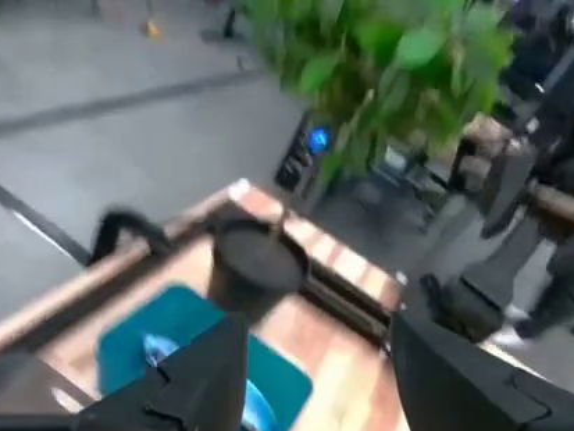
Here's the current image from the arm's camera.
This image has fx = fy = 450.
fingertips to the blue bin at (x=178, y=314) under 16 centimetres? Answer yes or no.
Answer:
no
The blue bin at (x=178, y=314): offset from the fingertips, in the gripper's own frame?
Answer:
12.2 centimetres left, 16.9 centimetres down and 33.3 centimetres forward
